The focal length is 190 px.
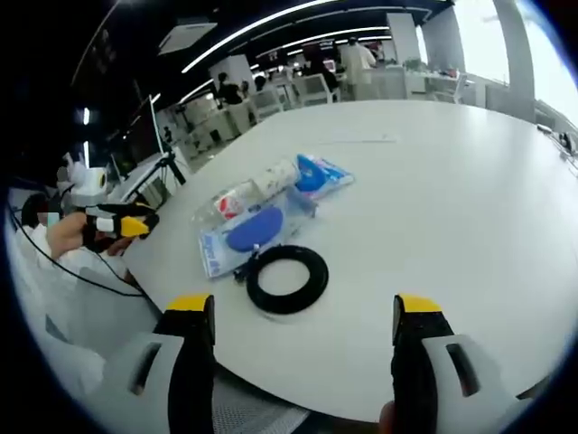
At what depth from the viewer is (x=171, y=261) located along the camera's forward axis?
1.100 feet

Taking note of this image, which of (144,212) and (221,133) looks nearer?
(144,212)

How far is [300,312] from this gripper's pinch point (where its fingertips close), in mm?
103

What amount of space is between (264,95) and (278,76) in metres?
0.846

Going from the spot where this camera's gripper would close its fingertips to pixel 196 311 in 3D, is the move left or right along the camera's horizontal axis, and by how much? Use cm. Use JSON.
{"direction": "left", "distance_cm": 6.4}

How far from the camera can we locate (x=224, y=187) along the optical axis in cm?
50.8

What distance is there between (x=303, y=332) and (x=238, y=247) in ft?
0.571

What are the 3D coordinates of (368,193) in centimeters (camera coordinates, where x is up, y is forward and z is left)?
(3.2, 33.0, -12.3)

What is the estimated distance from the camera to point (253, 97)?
2652mm

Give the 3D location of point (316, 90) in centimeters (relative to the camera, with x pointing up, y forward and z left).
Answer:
(172.7, 236.9, -23.8)

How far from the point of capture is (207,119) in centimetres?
389.0

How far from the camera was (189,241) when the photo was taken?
1.207 ft

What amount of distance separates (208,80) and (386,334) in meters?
5.659

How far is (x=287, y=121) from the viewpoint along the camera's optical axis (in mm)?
881

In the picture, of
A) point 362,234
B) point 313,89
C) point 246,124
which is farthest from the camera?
point 246,124

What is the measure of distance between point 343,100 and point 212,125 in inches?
122.59

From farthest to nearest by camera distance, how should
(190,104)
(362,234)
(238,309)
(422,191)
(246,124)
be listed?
1. (190,104)
2. (246,124)
3. (422,191)
4. (362,234)
5. (238,309)

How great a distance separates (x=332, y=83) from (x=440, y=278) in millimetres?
2936

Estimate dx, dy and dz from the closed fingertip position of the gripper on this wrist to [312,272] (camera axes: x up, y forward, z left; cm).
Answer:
(-2.5, 11.0, -0.4)

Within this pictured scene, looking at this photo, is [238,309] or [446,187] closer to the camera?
[238,309]

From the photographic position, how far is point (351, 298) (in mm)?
201

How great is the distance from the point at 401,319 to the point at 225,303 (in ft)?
0.789

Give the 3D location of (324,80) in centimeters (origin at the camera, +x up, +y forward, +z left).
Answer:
(180.2, 220.4, -34.2)

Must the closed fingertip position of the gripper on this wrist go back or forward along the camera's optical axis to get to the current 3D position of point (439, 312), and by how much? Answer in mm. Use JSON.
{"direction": "back", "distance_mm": 58}

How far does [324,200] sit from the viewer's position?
34.8cm

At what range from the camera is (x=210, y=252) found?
0.297m

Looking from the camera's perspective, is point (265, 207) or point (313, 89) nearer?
point (265, 207)
